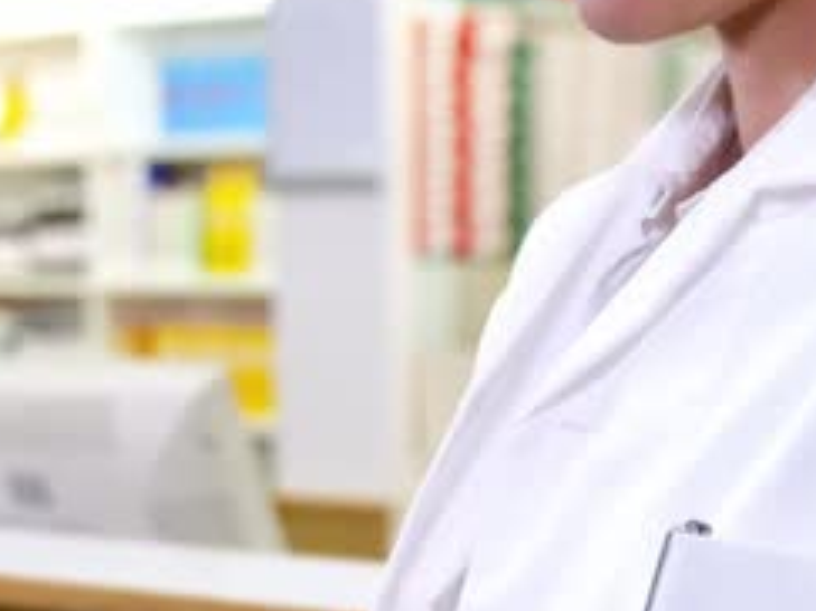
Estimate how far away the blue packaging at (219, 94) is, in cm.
866.4
